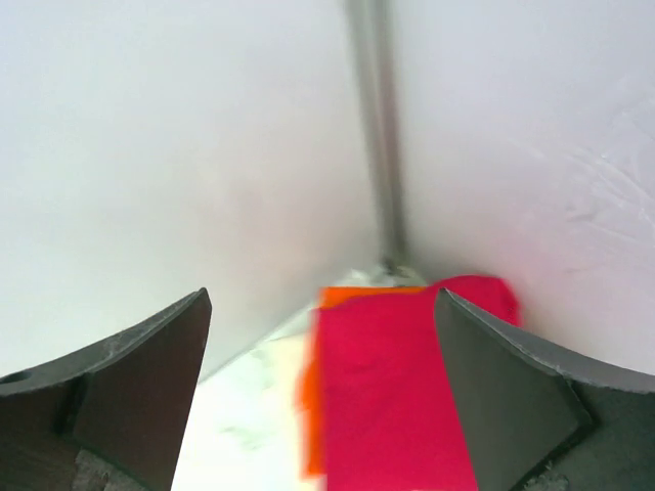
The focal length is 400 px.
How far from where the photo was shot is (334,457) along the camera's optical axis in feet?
1.22

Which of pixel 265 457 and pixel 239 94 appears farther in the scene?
pixel 265 457

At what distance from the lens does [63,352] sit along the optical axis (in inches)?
15.50

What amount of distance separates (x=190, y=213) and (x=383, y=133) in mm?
216

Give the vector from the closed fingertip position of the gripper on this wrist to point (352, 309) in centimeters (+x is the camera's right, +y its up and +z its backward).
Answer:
(3.2, -4.9, -29.5)

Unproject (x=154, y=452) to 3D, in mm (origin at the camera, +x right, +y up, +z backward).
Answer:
(-44, -53, -102)

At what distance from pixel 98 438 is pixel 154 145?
275 mm

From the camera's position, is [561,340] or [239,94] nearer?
[239,94]

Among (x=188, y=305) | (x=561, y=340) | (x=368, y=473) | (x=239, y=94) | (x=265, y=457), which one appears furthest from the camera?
(x=265, y=457)

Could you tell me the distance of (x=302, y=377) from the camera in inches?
18.19

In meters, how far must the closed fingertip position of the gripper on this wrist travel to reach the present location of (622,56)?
0.20

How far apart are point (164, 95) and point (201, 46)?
0.145ft

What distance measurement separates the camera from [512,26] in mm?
242

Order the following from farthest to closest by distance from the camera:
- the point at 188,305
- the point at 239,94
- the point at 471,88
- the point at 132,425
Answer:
the point at 239,94 → the point at 471,88 → the point at 188,305 → the point at 132,425

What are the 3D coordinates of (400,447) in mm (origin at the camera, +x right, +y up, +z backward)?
(68, -183, -362)

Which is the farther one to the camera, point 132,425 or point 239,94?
point 239,94

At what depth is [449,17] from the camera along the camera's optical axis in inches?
10.95

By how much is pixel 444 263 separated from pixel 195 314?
434mm

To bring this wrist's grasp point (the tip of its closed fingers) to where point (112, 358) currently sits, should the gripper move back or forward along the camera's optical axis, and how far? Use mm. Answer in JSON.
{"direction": "back", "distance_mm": 63}

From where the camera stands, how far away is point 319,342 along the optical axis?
1.415 feet

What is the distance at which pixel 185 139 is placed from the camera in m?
0.32

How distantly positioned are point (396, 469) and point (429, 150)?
302 millimetres

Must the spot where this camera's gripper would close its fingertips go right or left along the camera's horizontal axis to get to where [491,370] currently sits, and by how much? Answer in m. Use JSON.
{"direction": "right", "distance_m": 0.044}

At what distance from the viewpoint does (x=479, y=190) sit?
37.1 cm

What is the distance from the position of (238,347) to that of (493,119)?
43.7cm

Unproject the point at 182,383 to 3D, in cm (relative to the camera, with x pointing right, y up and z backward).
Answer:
(-4.4, -4.2, -12.2)

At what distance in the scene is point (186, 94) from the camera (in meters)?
0.30
